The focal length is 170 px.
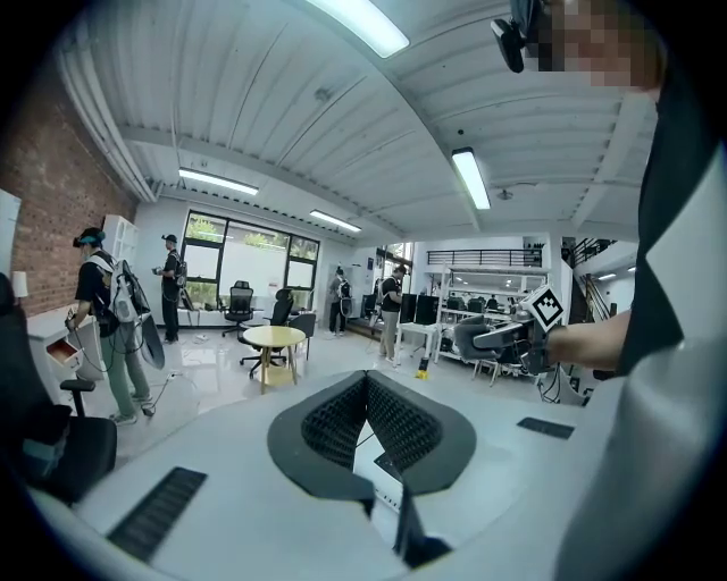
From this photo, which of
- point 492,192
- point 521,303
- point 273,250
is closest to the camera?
point 521,303

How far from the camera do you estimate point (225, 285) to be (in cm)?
347.7

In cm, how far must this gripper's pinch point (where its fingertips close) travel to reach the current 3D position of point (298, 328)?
252.0

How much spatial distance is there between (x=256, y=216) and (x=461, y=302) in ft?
16.960

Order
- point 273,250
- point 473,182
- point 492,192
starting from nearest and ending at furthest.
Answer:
1. point 473,182
2. point 492,192
3. point 273,250

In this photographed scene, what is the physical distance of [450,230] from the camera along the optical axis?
3932 mm

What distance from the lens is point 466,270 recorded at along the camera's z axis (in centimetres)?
357.5

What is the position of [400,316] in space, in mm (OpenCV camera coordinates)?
(581, 454, 2766)

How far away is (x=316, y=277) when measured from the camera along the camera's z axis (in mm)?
5249

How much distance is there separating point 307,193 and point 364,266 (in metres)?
3.586

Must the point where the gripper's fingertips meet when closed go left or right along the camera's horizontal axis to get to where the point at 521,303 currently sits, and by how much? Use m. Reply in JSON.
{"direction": "right", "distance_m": 0.307}

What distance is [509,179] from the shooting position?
1766 millimetres

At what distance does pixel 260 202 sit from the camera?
336.9cm

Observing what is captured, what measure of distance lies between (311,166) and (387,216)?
2130 millimetres

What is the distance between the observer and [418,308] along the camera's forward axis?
9.724 feet

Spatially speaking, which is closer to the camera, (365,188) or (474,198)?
(474,198)

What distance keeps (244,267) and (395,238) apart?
4233mm

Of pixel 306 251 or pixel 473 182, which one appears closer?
pixel 473 182

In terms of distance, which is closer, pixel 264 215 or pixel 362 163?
pixel 362 163

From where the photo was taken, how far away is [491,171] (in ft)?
5.748

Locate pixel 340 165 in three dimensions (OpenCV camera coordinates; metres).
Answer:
(-0.357, -1.781, 2.144)

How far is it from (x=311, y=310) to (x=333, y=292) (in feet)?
3.499

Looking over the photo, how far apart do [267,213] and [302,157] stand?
7.892 feet

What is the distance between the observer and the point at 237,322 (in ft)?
10.223

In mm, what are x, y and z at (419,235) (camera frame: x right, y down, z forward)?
(1495, -1457, 4464)

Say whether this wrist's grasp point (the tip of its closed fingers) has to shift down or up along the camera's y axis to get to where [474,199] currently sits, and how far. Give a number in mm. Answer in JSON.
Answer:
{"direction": "up", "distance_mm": 1277}

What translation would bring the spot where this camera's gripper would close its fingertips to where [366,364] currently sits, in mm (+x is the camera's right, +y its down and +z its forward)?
(15, 1284, 2740)
